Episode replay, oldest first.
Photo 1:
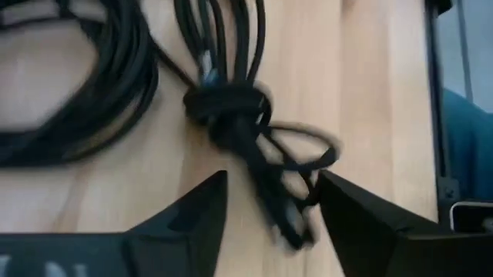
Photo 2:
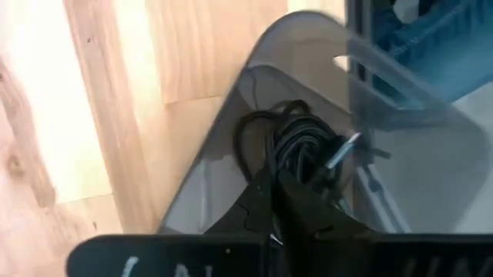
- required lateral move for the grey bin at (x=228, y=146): left
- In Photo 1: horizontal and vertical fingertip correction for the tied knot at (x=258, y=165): left 6 millimeters, up 10 millimeters
